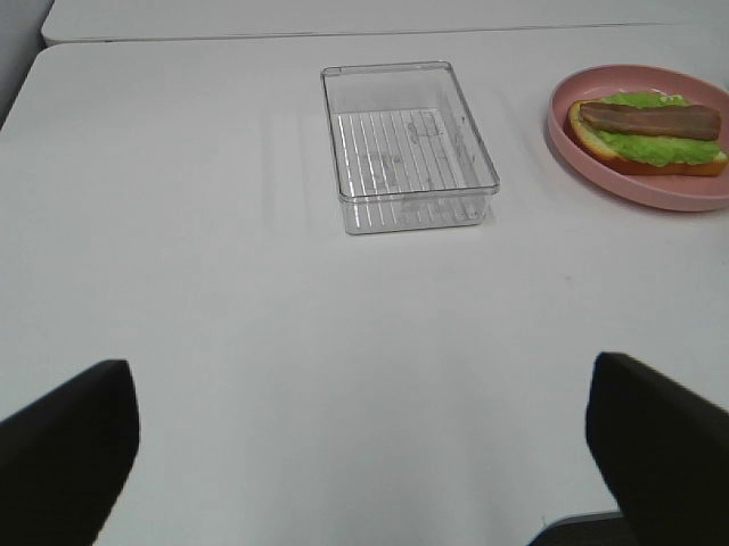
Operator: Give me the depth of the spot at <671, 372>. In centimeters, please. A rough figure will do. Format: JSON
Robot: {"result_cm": 40}
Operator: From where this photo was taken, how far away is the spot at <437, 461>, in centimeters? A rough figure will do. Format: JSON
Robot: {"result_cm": 36}
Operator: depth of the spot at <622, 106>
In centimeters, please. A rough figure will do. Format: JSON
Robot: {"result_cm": 56}
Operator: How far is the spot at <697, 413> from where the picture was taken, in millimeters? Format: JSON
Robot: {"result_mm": 91}
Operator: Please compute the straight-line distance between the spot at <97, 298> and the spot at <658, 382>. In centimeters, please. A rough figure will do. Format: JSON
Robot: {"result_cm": 42}
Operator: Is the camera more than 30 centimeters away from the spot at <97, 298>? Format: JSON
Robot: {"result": true}
